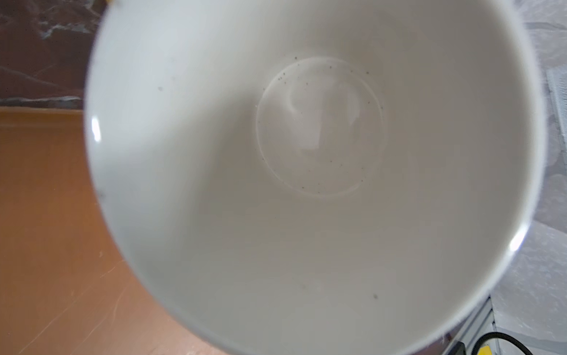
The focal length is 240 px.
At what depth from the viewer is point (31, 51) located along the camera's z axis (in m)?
0.183

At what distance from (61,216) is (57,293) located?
0.156 feet

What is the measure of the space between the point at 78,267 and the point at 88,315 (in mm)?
32

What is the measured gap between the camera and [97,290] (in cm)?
19.0

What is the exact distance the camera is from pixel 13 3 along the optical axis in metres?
0.179

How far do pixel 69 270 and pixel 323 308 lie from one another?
0.197 meters

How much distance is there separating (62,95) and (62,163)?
0.048 meters

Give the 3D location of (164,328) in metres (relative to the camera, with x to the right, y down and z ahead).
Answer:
(-0.094, 0.113, 0.211)

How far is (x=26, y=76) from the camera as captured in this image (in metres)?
0.181

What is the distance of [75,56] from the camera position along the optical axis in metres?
0.196

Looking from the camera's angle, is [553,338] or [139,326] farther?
[553,338]

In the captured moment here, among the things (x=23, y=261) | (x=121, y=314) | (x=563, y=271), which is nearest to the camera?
(x=23, y=261)

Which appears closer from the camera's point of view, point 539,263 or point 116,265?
point 116,265

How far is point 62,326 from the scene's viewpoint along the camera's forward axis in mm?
180

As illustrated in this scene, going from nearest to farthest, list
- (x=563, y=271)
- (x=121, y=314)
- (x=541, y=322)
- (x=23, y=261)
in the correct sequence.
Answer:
(x=23, y=261), (x=121, y=314), (x=563, y=271), (x=541, y=322)

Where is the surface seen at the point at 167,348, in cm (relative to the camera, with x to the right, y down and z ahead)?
(-9.2, 12.8, 21.1)

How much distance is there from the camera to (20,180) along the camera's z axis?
0.173 metres

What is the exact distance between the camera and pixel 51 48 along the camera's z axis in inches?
7.42

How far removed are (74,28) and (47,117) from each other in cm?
7.1

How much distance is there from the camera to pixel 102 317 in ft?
0.627

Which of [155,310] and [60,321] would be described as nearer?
[60,321]

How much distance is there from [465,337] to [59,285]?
695 mm

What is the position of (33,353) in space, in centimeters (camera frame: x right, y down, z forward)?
(-15.6, 10.2, 17.2)
